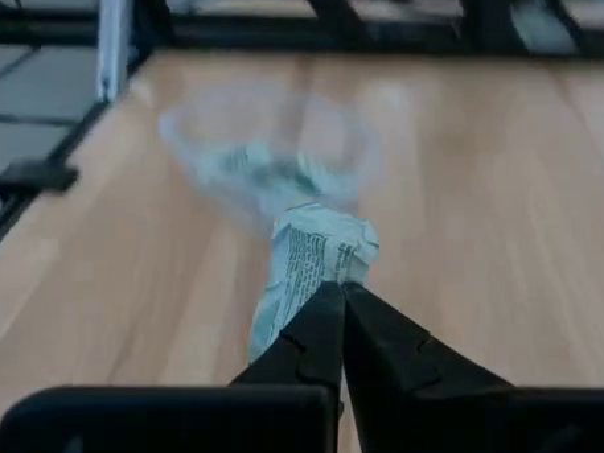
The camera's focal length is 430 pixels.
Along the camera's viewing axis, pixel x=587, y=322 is 9 inches out.
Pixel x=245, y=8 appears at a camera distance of 21 inches.
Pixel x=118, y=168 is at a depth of 13 inches.
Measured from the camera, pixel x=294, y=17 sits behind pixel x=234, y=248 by 8 inches.
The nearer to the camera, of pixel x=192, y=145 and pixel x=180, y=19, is pixel x=192, y=145.
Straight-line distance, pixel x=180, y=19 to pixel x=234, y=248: 14 inches.
